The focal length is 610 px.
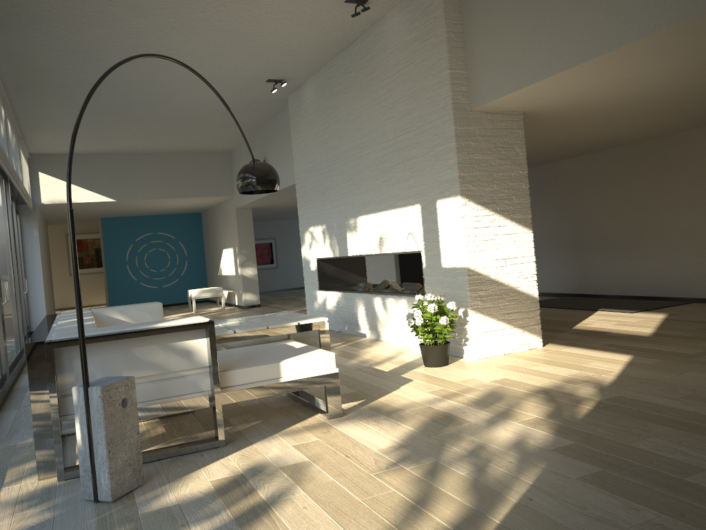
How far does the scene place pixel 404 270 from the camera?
1028cm

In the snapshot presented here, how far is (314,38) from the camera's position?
604cm

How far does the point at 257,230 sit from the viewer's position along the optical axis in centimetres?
1666

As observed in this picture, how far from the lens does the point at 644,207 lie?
24.6 feet

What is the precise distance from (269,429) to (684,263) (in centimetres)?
574

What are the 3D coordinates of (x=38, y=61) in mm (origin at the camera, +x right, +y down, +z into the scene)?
(-3069, -1914, 5974)

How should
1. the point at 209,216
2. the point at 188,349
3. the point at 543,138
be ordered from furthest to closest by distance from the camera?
the point at 209,216
the point at 543,138
the point at 188,349

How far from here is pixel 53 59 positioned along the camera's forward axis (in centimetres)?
597

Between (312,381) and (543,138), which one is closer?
(312,381)

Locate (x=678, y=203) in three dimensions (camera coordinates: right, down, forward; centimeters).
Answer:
(376, -62, 707)

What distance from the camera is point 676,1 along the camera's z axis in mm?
3152

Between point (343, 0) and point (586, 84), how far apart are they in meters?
2.15

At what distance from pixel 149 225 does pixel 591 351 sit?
11.9 meters

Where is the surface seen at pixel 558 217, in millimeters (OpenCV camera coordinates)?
(2962, -568, 8827)

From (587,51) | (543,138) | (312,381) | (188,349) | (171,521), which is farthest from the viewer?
(543,138)

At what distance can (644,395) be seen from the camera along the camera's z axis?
11.0ft

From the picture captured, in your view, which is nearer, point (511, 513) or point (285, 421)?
point (511, 513)

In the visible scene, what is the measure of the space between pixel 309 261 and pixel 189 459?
505 centimetres

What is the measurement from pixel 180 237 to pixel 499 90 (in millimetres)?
11554

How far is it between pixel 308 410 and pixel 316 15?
3551 mm

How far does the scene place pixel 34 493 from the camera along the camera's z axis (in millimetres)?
2681

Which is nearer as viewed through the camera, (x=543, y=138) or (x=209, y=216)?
(x=543, y=138)

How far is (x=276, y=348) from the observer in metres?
3.82
